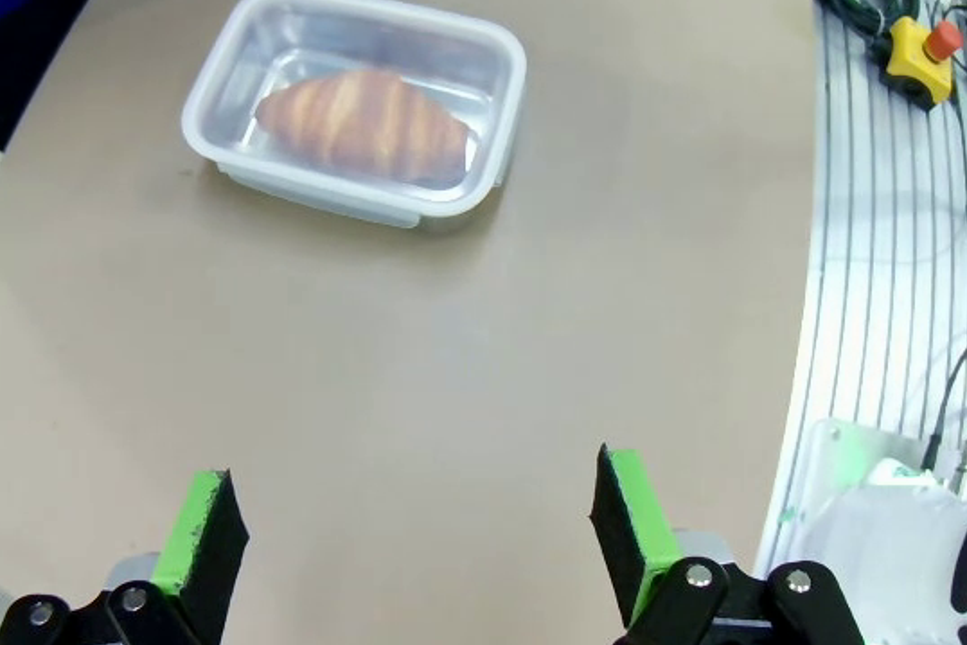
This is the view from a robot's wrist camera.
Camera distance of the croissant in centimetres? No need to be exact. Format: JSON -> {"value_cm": 39}
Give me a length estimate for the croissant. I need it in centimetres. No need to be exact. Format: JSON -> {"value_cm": 14}
